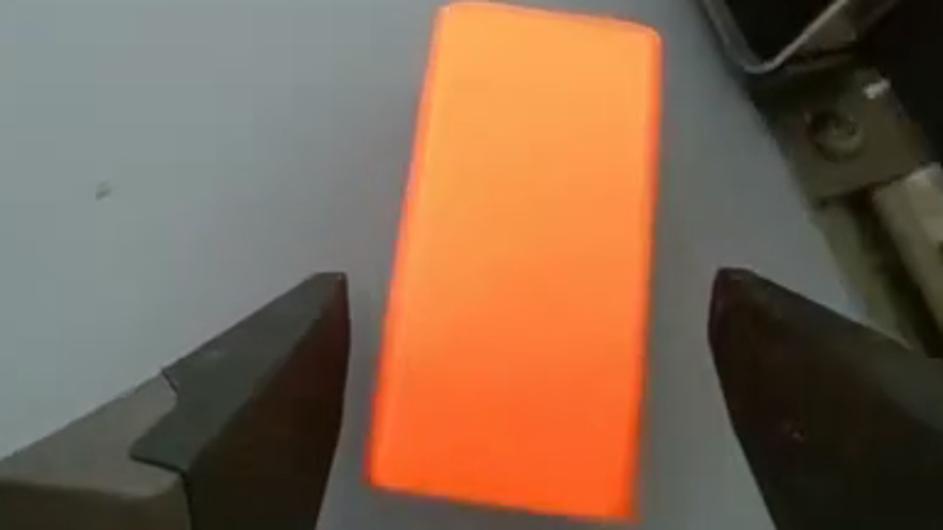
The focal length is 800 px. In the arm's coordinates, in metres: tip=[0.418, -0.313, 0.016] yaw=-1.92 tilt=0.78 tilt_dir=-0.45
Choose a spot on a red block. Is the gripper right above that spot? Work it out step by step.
Red block: at (519, 258)
Going straight down, the gripper lands at: (529, 318)
Offset right in the image ≈ -0.004 m
Offset up in the image ≈ 0.003 m
Image right, in the arm's axes = (cos(yaw), sin(yaw)) = (cos(-1.92), sin(-1.92)) = (-0.342, -0.940)
Image up, in the arm's axes = (-sin(yaw), cos(yaw)) = (0.940, -0.342)
Move = offset right × image right + offset up × image up = -0.004 × (-0.342, -0.940) + 0.003 × (0.940, -0.342) = (0.004, 0.003) m
Goal = tip + move = (0.418, -0.313) + (0.004, 0.003) = (0.422, -0.310) m
Distance to move = √(0.004² + 0.003²) = 0.005 m
Lined up (within 0.02 m)? 0.005 < 0.02, so yes
